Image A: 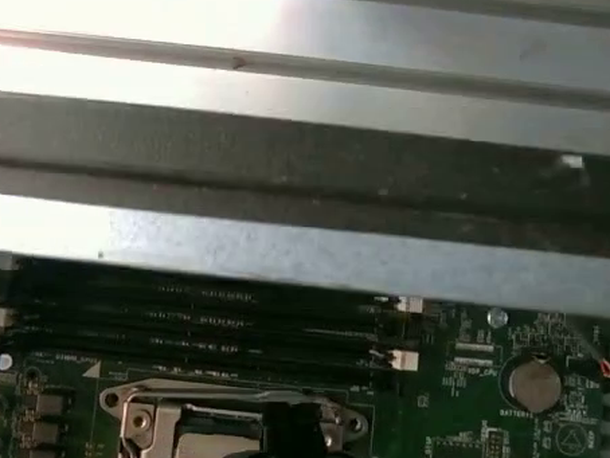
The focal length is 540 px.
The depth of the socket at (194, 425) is 7.8 in.
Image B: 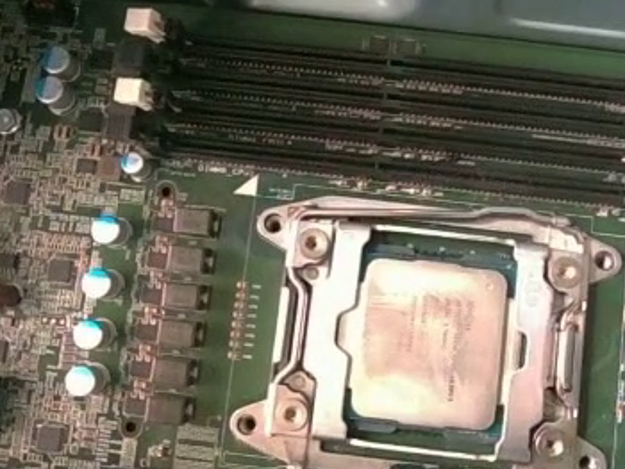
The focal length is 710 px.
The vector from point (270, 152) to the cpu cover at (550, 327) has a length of 3.6 in.
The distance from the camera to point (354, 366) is 7.5 in.
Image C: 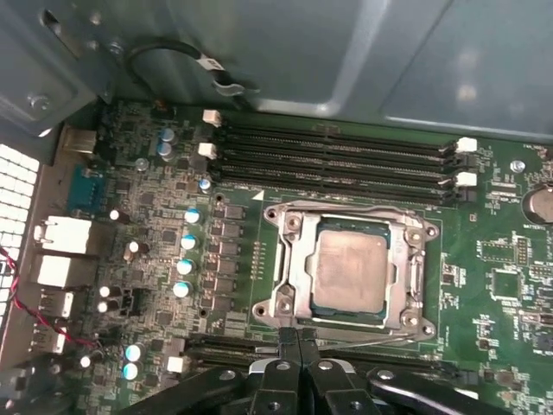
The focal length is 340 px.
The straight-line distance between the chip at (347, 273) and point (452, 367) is 2.9 in.
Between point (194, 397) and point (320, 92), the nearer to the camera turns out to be point (194, 397).
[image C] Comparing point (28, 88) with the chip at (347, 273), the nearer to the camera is point (28, 88).
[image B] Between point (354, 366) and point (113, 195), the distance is 3.3 in.
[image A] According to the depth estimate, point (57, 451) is 7.5 in from the camera.
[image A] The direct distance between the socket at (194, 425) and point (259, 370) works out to 1.3 in.
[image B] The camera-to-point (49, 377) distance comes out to 8.0 in.
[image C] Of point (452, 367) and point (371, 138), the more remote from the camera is point (371, 138).
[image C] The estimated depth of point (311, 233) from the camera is 7.6 in.
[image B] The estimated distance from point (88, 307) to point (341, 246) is 2.9 in.
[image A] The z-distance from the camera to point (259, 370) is 8.0 in.
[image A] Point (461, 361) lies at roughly 8.4 in from the camera.
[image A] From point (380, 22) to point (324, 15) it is 1.0 in.
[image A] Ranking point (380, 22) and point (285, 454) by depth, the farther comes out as point (380, 22).
